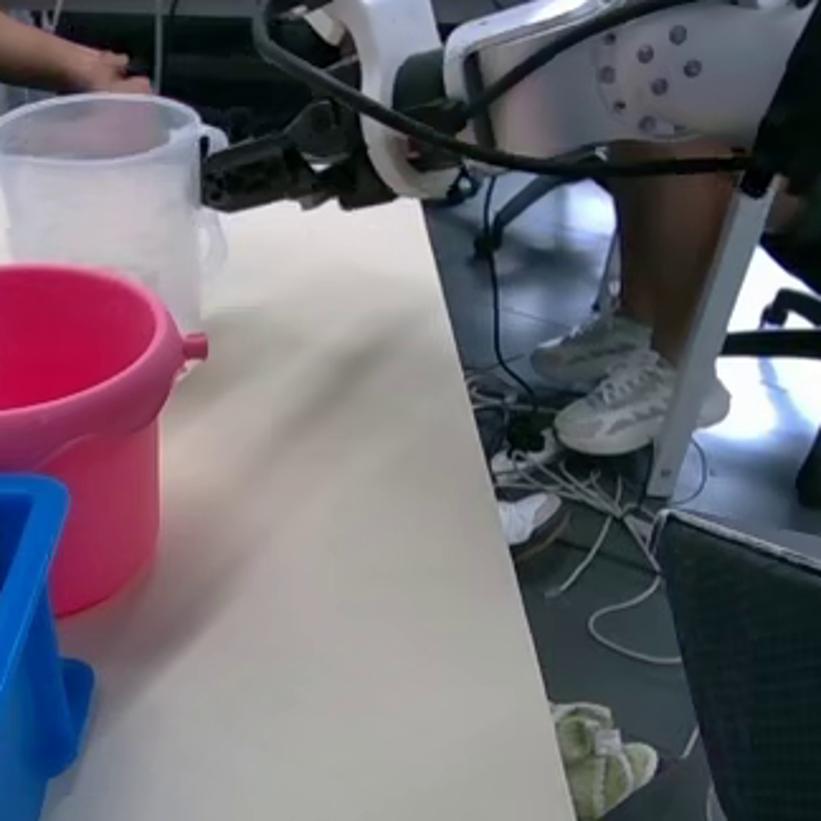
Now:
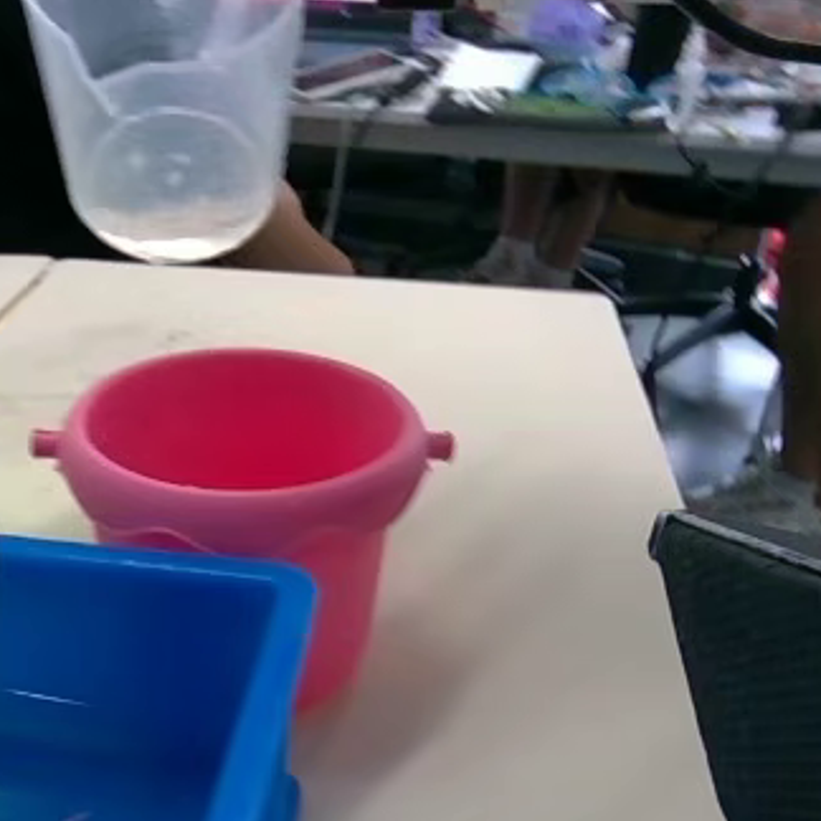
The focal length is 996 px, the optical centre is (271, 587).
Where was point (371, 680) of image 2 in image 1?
[163, 569]
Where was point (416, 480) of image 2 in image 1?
[171, 382]
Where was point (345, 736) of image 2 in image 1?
[139, 623]
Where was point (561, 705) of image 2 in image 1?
[336, 573]
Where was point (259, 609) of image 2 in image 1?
[14, 520]
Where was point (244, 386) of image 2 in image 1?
[13, 301]
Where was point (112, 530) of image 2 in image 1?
out of view
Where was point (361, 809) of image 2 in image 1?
[151, 687]
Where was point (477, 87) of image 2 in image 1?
out of view
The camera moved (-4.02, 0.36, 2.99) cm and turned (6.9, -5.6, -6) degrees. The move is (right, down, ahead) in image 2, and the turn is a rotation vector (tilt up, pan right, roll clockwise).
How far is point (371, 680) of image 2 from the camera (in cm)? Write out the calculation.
Match in image 1: (163, 569)
Lens distortion: small
Without the rotation = (163, 569) rotated by (-6.9, 5.6, 6) degrees = (257, 683)
Shift in x = 257 - 371 = -114 px
Pixels from centre = 257 - 271 = -14 px
Depth = (focal length · move right - pixels from centre · move ahead) / shift = (996 · (-4.02) - (-14) · 2.99) / (-114) = (-4003.92 - (-41.86)) / (-114) = -3962.06 / (-114) = 34.8 cm
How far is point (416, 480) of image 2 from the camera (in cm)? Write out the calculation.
Match in image 1: (171, 382)
Lens distortion: small
Without the rotation = (171, 382) rotated by (-6.9, 5.6, 6) degrees = (285, 501)
Shift in x = 285 - 416 = -131 px
Pixels from centre = 285 - 271 = 14 px
Depth = (focal length · move right - pixels from centre · move ahead) / shift = (996 · (-4.02) - 14 · 2.99) / (-131) = (-4003.92 - 41.86) / (-131) = -4045.78 / (-131) = 30.9 cm
